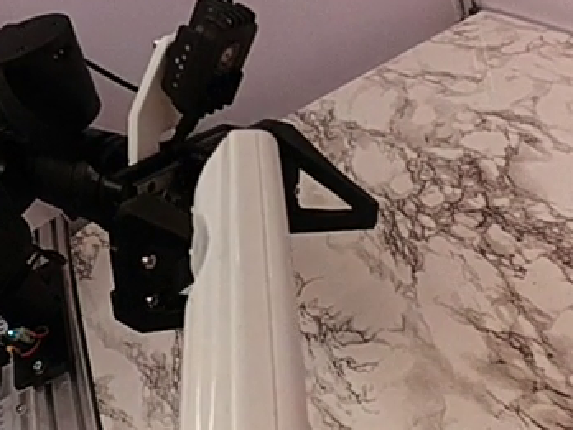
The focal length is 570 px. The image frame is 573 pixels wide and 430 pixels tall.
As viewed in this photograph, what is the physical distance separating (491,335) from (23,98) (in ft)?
1.15

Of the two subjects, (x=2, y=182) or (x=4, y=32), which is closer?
(x=4, y=32)

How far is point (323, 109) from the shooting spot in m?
0.74

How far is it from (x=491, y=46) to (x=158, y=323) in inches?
25.16

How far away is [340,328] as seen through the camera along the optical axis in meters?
0.45

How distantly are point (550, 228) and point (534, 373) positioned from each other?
0.469 ft

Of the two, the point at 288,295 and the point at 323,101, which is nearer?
the point at 288,295

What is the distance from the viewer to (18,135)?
0.29 metres

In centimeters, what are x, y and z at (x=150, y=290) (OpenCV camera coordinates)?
(-6.1, 3.5, 25.1)

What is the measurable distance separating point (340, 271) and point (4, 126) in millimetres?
308

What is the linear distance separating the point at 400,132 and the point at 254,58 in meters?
0.26

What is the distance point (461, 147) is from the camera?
58.0 centimetres

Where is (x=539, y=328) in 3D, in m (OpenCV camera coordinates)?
(0.186, 0.084, 0.385)

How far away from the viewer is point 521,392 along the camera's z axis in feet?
1.16

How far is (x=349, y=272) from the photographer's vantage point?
498 mm

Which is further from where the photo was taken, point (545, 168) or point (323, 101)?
point (323, 101)

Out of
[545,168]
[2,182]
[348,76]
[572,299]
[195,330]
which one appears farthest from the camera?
[348,76]

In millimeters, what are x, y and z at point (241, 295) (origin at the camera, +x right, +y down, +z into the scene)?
(-8, 15, 107)

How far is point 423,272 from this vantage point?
0.47m

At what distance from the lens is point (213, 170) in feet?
0.47

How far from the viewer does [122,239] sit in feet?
0.78

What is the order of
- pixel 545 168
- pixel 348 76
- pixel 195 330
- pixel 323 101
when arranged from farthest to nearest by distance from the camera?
1. pixel 348 76
2. pixel 323 101
3. pixel 545 168
4. pixel 195 330

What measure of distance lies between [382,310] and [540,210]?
16.9 cm
